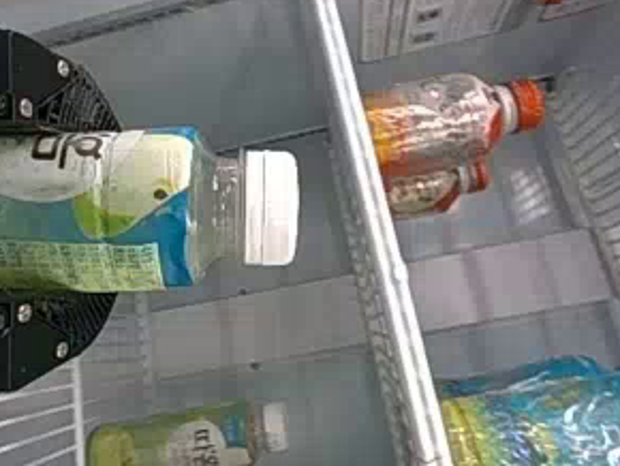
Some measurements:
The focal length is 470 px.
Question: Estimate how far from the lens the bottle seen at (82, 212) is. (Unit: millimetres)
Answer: Approximately 141 millimetres.

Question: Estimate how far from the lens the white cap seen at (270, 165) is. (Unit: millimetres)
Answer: Approximately 160 millimetres.

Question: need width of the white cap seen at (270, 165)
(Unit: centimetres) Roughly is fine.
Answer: Approximately 2 centimetres.

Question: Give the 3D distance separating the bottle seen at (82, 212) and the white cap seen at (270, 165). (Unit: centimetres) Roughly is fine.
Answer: Approximately 6 centimetres.

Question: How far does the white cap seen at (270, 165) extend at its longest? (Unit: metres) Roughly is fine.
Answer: Approximately 0.04 metres.

